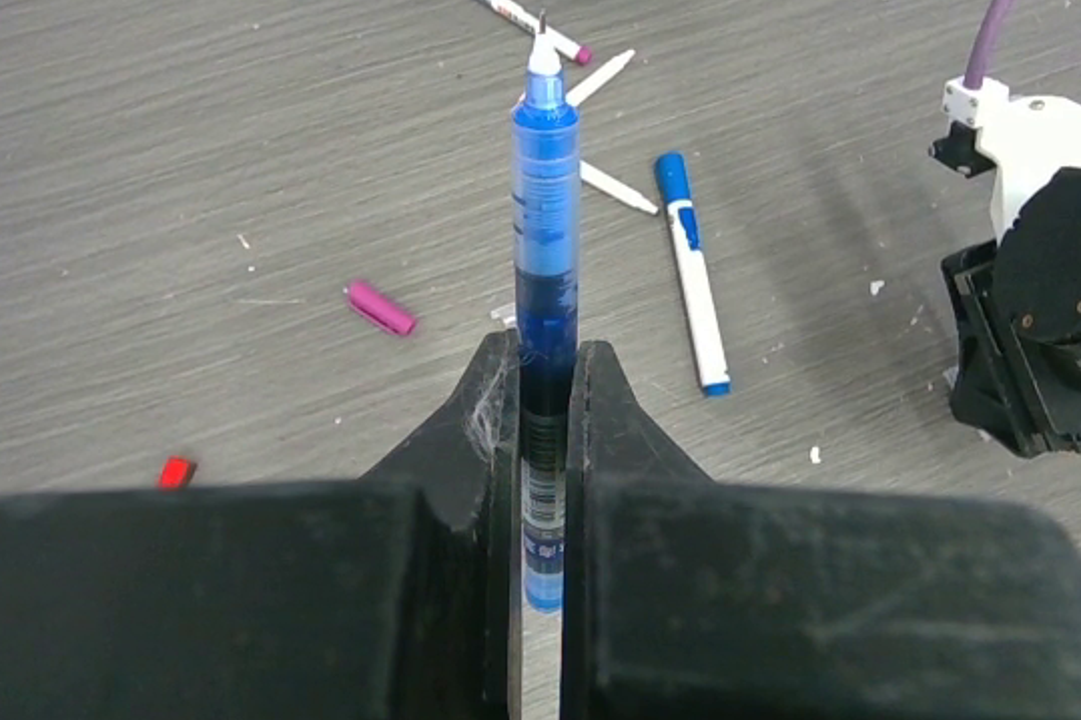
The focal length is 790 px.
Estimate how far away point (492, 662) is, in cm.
6.5
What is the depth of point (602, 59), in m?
0.50
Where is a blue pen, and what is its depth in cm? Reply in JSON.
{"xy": [544, 123], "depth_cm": 10.2}
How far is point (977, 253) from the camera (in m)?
0.35
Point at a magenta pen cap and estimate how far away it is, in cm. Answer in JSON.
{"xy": [368, 299], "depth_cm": 43.5}
